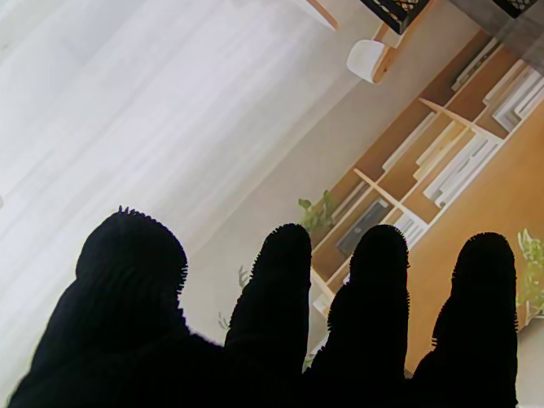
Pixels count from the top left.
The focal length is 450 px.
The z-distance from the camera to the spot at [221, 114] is 537 millimetres.
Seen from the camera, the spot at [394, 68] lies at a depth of 493 millimetres.
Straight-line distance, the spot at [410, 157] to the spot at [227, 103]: 222 millimetres.
